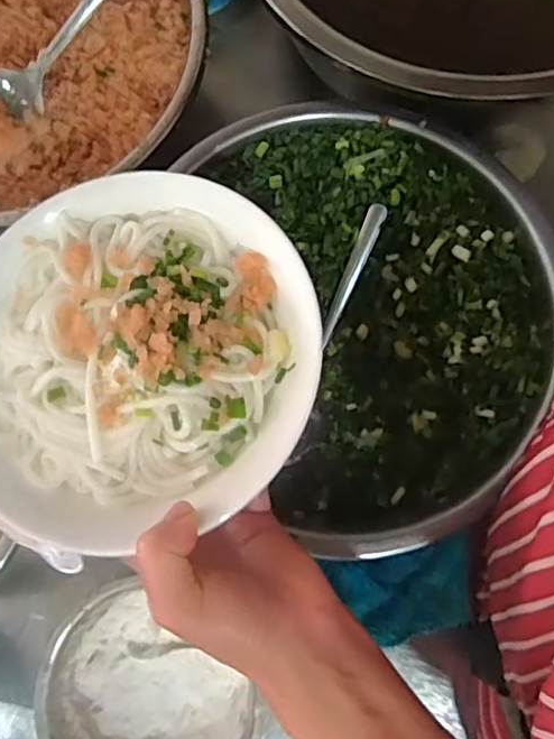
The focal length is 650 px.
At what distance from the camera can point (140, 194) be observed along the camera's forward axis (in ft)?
1.17

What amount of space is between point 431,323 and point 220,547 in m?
0.20

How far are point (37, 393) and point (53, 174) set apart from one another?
0.23 metres

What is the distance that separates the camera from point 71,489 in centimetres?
34.0

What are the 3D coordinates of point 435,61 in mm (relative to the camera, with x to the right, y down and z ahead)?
(154, -301, 609)

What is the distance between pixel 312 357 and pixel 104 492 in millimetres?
127

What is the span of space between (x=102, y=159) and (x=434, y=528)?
0.35 metres

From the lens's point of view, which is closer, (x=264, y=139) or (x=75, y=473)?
(x=75, y=473)

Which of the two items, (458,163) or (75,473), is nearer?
(75,473)

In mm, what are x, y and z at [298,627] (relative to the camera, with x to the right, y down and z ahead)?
(9, 111, 298)

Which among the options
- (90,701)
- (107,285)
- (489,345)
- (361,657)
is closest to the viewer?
(361,657)

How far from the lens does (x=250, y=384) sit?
333mm

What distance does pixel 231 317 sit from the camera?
1.121 ft

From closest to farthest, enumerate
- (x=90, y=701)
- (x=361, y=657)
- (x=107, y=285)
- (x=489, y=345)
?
(x=361, y=657) → (x=107, y=285) → (x=489, y=345) → (x=90, y=701)

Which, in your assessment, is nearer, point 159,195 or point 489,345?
point 159,195

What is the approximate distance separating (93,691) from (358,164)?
414 millimetres

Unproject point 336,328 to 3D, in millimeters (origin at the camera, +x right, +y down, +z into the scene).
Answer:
(41, -31, 456)

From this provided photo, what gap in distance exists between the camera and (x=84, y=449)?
1.096 feet

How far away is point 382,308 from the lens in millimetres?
449

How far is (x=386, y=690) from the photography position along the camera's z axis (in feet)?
1.00

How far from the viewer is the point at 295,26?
40.6cm

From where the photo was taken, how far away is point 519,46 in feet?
1.94

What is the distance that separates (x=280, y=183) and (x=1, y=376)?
0.726ft
